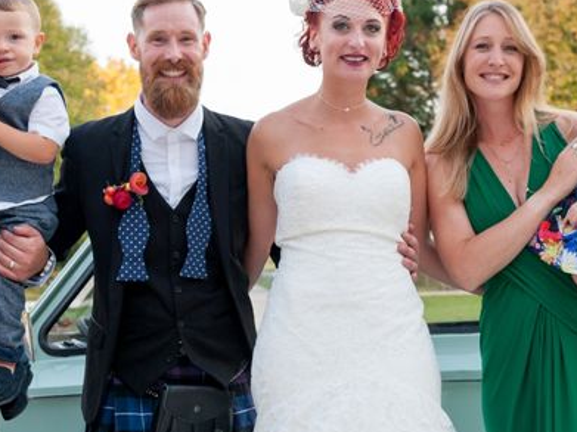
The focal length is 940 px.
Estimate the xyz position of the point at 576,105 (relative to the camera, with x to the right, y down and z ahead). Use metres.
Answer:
(6.15, -2.37, 20.22)

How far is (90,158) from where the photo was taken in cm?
307

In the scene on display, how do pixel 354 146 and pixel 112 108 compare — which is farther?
pixel 112 108

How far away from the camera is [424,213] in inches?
125

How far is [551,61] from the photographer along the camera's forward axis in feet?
68.7

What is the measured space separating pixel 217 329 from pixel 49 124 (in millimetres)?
871

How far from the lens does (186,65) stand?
9.96ft

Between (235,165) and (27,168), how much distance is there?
68cm

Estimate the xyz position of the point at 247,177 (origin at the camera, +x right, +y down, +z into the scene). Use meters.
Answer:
(-0.14, -0.13, 3.14)

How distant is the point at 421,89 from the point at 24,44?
26.7m

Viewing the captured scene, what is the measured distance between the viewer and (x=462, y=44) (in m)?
3.08

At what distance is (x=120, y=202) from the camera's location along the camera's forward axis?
9.58 ft

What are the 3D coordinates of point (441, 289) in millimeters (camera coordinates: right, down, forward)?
(601, 289, 3707)

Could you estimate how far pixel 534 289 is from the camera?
115 inches

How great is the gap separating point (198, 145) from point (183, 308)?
548 millimetres

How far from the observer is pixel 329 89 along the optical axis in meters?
3.12

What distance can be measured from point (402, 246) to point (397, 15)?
813 millimetres

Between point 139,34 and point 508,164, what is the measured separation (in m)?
1.27

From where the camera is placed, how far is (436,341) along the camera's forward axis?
12.2 ft
